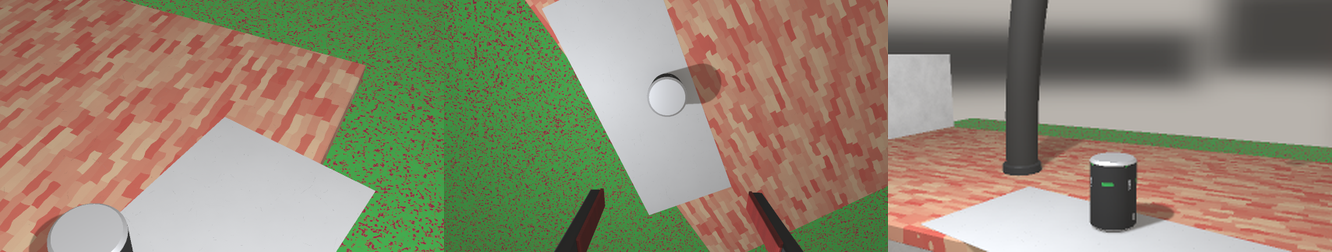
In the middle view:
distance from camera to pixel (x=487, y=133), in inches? 50.2 inches
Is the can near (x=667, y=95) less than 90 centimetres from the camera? yes
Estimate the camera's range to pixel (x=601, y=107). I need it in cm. 49.3 centimetres
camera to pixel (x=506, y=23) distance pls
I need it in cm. 109.0 centimetres
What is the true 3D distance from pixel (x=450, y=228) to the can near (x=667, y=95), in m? 2.044 metres
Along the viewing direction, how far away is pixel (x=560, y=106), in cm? 122.6 centimetres
